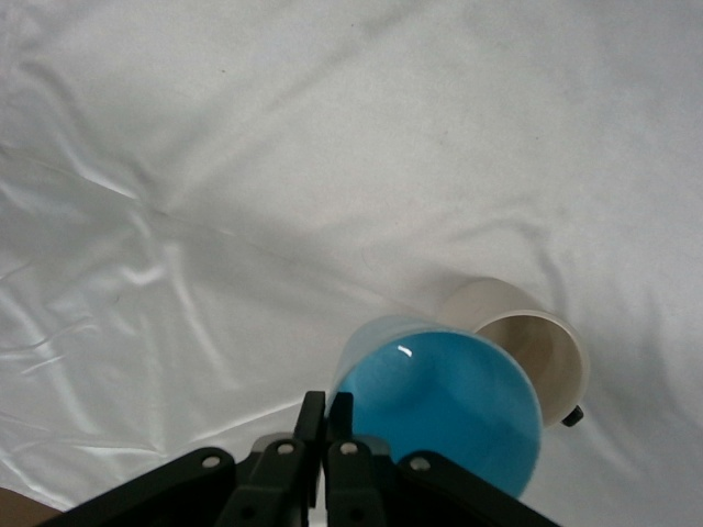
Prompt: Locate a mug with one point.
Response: <526, 342>

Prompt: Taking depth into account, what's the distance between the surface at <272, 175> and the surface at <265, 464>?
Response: Measured in 3D, the distance from the surface at <272, 175> to the surface at <265, 464> is 26 centimetres.

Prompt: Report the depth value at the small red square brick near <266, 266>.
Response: I'd need a view that shows the small red square brick, and this one doesn't.

